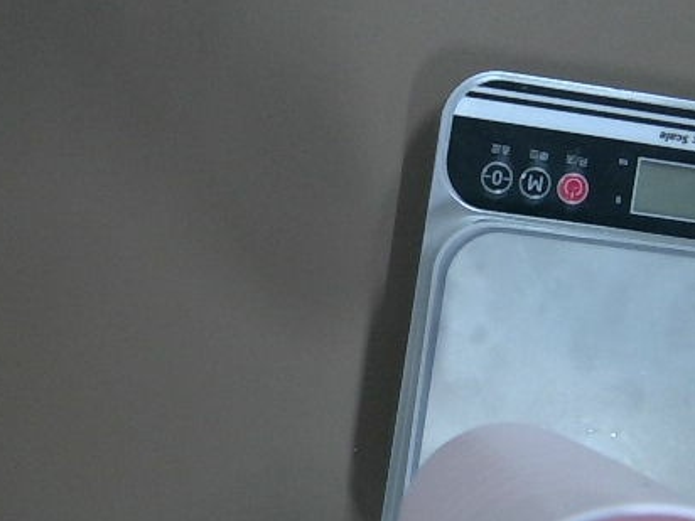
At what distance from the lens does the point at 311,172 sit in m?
0.303

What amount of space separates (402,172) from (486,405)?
0.307ft

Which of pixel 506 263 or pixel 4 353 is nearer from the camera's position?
pixel 506 263

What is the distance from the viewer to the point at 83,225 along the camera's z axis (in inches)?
11.77

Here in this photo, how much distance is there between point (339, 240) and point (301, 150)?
0.038 metres

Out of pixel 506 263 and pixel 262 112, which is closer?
pixel 506 263

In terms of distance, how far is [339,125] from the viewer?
302 mm

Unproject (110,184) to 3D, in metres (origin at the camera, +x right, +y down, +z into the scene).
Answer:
(-0.090, -0.029, 0.298)

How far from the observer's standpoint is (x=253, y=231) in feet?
0.997

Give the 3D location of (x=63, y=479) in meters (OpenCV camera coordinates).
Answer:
(-0.110, 0.085, 0.310)

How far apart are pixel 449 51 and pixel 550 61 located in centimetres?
4.1

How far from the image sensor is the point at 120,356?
1.003 ft

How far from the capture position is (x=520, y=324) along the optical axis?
0.276 metres

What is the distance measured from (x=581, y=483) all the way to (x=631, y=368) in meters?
0.116

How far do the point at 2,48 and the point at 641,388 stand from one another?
26.5 cm

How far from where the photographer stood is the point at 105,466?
310mm

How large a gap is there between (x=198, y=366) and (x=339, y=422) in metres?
0.060

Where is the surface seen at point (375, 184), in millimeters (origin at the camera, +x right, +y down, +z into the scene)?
(11, -30, 305)

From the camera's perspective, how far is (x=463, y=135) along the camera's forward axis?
283 mm

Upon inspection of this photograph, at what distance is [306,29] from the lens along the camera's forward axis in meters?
0.296
